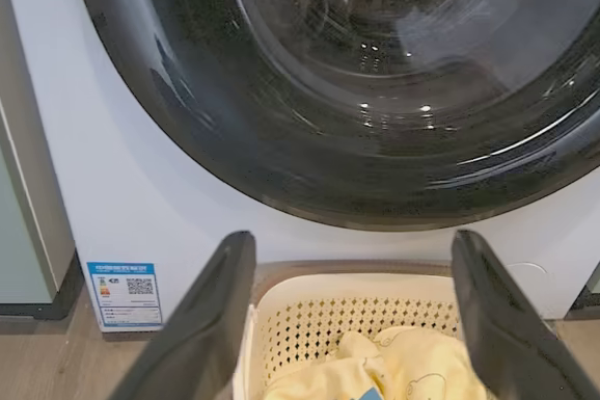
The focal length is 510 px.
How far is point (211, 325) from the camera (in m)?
0.082
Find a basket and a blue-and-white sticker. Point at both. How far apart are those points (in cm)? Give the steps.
Basket: pixel (327, 299), depth ~ 57.5 cm
Blue-and-white sticker: pixel (124, 284), depth ~ 55.5 cm
Gap in the image plane ~ 22.2 cm
Depth gap = 57.5 - 55.5 = 2.0 cm
Distance = sqrt(gap in the image plane**2 + depth gap**2) = sqrt(22.2**2 + 2.0**2) = 22.3 cm
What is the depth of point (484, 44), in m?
0.433
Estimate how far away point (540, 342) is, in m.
0.072
